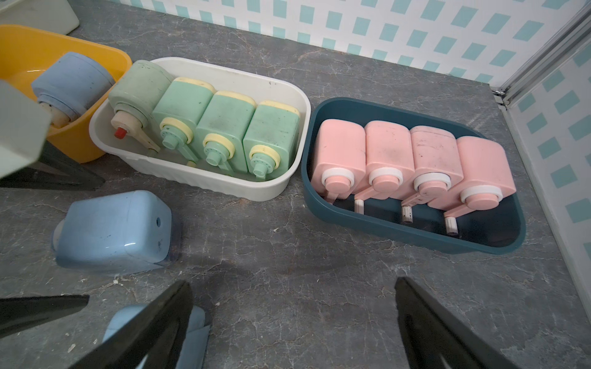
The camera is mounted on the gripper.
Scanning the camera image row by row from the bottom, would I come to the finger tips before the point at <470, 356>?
no
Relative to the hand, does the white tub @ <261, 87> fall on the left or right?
left
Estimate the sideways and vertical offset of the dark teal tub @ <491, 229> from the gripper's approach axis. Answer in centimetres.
right by 23.4 cm and down by 7.1 cm
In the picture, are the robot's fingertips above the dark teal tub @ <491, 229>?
no
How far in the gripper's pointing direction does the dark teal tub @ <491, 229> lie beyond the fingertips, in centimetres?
13.1 cm
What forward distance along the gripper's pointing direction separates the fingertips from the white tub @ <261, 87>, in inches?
10.6 in
